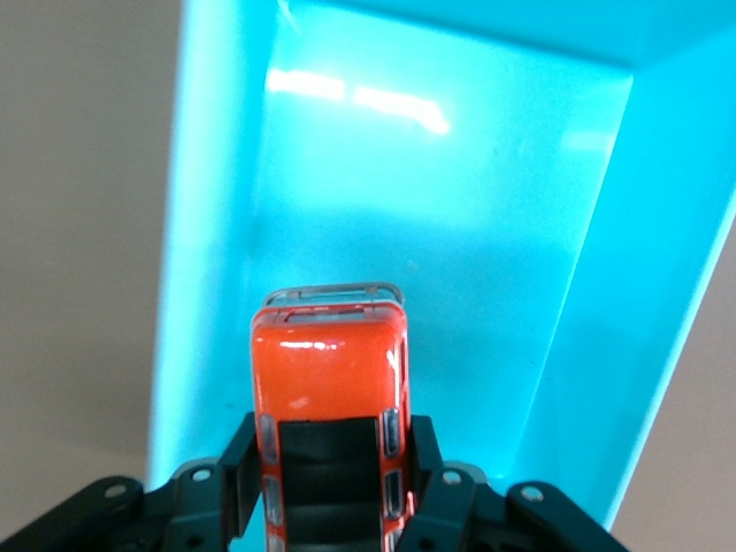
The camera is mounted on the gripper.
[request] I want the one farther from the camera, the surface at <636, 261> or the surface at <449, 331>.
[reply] The farther one is the surface at <449, 331>.
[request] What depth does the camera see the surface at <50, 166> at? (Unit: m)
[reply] 0.281 m.
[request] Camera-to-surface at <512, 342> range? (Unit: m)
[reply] About 0.311 m from the camera.
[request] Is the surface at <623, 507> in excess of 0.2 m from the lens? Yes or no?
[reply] yes
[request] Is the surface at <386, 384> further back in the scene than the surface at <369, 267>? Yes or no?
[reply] no
